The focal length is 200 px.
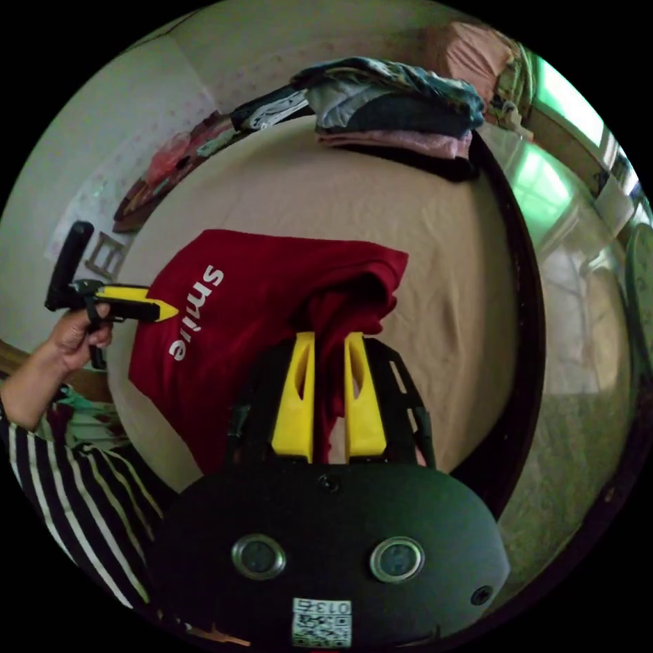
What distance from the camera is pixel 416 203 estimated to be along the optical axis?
0.691ft

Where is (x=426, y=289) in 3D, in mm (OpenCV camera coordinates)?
(100, -38, 179)

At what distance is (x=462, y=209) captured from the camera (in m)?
0.195

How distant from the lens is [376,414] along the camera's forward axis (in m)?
0.068

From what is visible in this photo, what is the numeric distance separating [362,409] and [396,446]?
0.019 metres

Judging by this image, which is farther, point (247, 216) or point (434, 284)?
point (247, 216)

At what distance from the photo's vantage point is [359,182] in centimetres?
24.1

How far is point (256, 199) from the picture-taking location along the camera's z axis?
28.0cm

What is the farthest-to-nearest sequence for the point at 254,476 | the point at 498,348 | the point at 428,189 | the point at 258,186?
the point at 258,186 → the point at 428,189 → the point at 498,348 → the point at 254,476

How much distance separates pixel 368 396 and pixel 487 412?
15.5 cm

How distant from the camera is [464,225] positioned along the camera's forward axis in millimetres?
188

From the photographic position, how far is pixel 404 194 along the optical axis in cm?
21.8

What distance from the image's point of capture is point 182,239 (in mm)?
305

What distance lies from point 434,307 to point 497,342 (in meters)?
0.076

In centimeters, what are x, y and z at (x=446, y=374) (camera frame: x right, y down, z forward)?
(10.9, 4.2, 15.4)

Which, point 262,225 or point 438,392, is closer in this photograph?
point 438,392

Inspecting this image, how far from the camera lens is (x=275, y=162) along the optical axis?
312 mm

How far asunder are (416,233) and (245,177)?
1.172ft

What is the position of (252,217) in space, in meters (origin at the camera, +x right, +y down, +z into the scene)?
(-0.116, -0.171, 0.267)

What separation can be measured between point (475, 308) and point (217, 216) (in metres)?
0.416

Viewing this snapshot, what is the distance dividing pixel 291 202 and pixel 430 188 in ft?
0.665

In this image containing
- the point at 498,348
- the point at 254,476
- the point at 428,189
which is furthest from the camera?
the point at 428,189

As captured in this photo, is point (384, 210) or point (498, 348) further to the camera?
point (384, 210)
